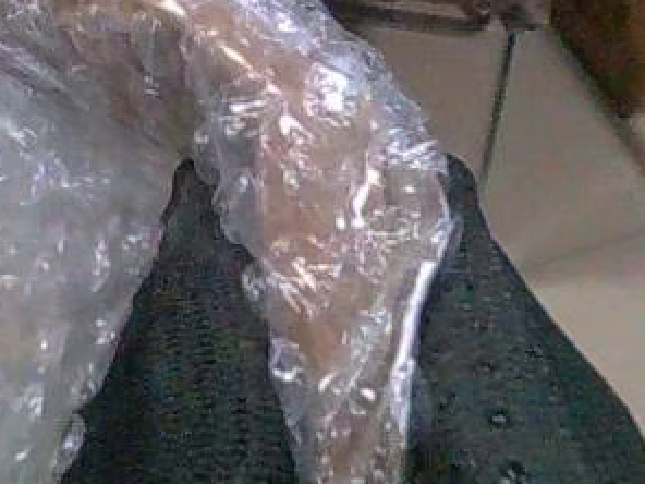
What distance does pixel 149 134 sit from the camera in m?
0.102

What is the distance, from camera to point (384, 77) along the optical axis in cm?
8.3

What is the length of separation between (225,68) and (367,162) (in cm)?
1.8

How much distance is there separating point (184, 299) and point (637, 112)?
3.497 feet

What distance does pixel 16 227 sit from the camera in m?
0.110

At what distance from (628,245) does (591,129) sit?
0.155 m

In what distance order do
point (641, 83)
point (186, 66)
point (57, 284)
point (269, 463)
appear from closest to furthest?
point (269, 463) → point (186, 66) → point (57, 284) → point (641, 83)

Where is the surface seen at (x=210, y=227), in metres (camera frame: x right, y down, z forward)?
(-0.009, -0.001, 0.074)

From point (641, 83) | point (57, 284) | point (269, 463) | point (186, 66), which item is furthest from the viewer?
point (641, 83)

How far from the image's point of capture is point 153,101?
0.319 feet

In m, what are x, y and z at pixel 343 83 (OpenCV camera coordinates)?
(0.002, -0.014, 0.078)

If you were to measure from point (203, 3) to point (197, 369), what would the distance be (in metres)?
0.042

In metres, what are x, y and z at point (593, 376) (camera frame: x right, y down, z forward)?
(0.019, 0.009, 0.066)

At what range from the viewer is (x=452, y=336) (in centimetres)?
6.5

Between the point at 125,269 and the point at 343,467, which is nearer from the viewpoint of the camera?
the point at 343,467

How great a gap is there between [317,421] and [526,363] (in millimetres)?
15

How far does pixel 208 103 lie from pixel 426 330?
31 mm

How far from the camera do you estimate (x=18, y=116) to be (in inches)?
4.29

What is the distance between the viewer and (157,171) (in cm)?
10.5

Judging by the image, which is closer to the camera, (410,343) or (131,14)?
(410,343)

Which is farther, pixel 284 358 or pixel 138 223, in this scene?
pixel 138 223

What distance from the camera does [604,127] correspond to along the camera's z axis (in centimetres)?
105.5

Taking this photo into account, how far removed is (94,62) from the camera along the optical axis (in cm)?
10.0
